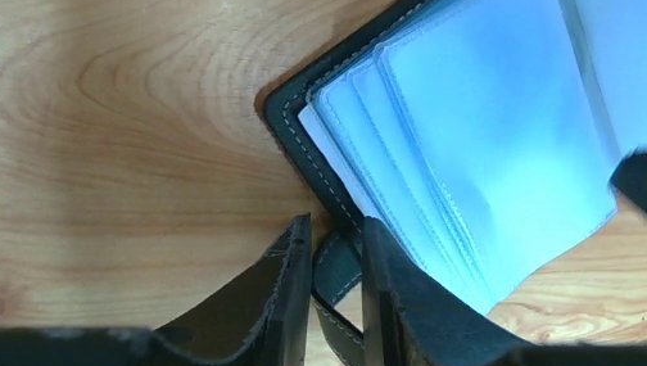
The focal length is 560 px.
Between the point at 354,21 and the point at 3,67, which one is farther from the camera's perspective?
the point at 354,21

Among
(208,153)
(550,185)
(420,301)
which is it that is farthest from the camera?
(550,185)

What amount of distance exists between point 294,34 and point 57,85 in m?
0.054

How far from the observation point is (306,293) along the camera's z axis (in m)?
0.114

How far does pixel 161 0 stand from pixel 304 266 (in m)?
0.065

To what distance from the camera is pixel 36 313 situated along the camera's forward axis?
0.432 ft

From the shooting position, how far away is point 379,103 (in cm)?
13.8

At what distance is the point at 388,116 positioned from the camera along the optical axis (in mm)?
140

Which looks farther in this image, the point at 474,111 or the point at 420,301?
the point at 474,111

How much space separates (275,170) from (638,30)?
4.76 inches

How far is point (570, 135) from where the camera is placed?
0.532 feet

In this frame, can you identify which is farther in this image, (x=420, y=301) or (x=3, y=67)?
(x=3, y=67)

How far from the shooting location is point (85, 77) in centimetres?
11.9

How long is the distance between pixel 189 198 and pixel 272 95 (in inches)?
1.28

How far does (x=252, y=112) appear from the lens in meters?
0.137

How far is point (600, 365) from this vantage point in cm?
3.2

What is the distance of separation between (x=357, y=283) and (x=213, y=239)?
0.147ft

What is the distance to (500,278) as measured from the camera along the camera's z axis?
0.168 meters

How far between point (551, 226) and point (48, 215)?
13.9 cm

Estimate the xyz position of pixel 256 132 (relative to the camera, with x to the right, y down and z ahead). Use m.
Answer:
(-0.017, -0.013, 0.139)

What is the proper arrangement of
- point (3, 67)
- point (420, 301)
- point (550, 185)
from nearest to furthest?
point (420, 301), point (3, 67), point (550, 185)

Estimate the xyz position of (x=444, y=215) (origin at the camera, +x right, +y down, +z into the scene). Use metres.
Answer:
(0.034, 0.009, 0.155)

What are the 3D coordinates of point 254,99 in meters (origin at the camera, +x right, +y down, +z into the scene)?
(-0.017, -0.020, 0.136)
